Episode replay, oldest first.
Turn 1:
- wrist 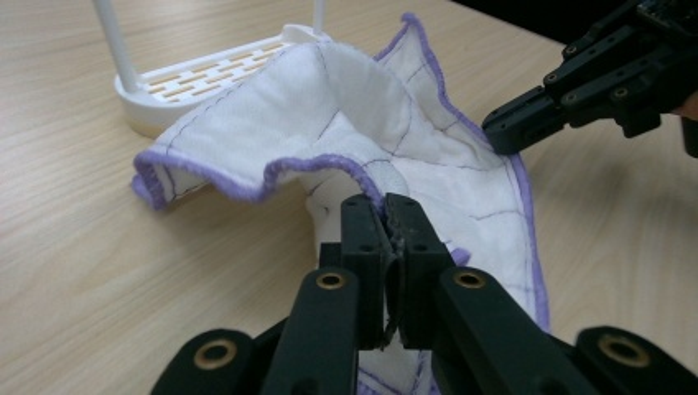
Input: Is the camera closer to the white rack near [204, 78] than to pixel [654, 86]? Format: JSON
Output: {"answer": false}
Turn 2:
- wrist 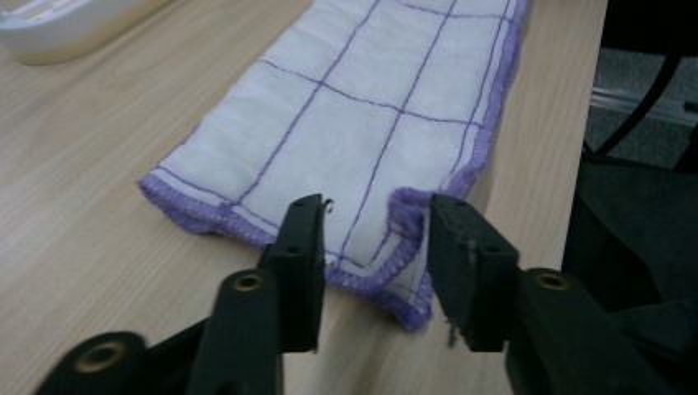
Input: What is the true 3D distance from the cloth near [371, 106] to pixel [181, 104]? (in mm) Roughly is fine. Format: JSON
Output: {"answer_mm": 108}
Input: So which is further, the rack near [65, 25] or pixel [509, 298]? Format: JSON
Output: {"answer": "rack near [65, 25]"}
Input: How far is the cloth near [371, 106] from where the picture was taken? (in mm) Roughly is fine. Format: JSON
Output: {"answer_mm": 180}
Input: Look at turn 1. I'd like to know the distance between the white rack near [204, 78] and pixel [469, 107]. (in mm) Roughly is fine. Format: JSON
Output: {"answer_mm": 211}
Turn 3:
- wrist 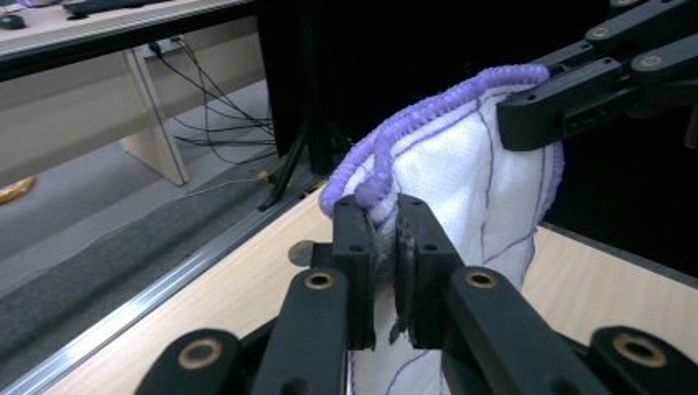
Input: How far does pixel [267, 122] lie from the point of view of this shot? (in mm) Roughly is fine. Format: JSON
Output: {"answer_mm": 2080}
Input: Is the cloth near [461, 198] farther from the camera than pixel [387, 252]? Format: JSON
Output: {"answer": true}
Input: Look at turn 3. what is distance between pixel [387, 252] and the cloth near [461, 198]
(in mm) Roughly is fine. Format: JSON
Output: {"answer_mm": 39}
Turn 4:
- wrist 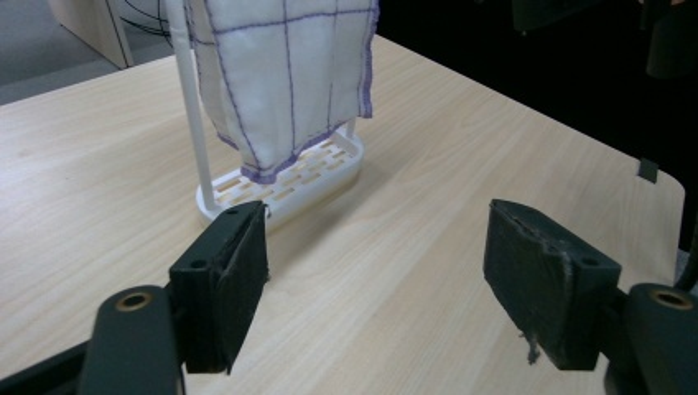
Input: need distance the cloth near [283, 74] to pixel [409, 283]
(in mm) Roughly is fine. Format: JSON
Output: {"answer_mm": 183}
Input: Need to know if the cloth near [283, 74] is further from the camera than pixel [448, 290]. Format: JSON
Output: {"answer": false}
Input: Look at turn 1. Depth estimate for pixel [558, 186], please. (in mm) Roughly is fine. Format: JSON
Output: {"answer_mm": 245}
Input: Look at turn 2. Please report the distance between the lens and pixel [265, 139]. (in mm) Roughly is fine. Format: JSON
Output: {"answer_mm": 165}
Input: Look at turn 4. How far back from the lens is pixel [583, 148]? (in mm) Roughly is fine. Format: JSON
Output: {"answer_mm": 464}
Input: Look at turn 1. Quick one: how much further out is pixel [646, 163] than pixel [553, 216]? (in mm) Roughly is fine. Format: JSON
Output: {"answer_mm": 55}
